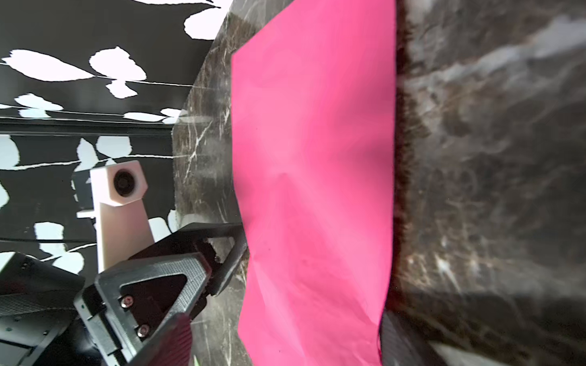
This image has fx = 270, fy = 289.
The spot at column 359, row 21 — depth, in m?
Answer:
0.101 m, roughly.
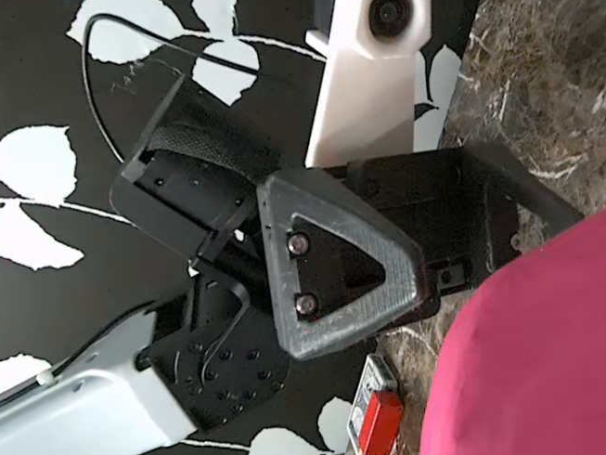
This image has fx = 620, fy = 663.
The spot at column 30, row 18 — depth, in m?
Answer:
0.676 m, roughly.
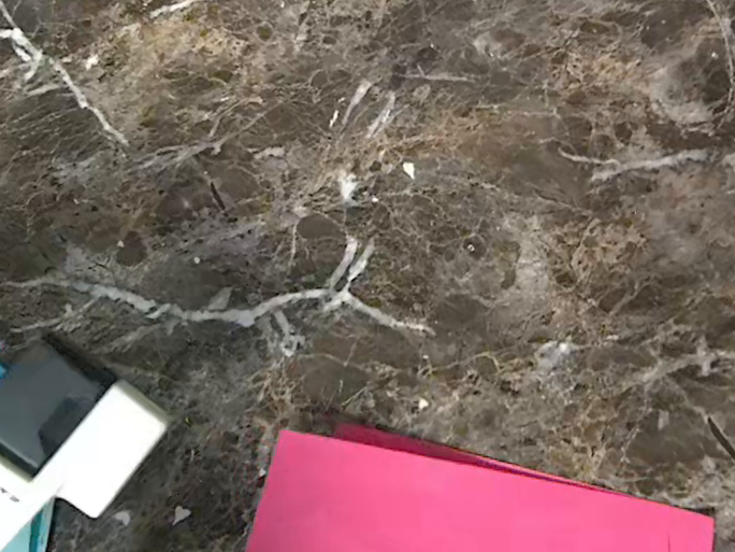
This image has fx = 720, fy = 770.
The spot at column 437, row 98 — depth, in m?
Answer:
0.332 m, roughly.
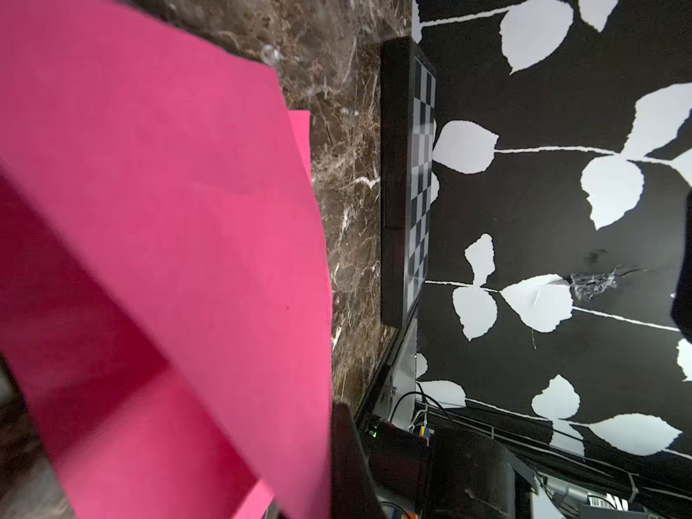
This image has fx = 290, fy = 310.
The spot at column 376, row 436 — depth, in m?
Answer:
0.312 m, roughly.
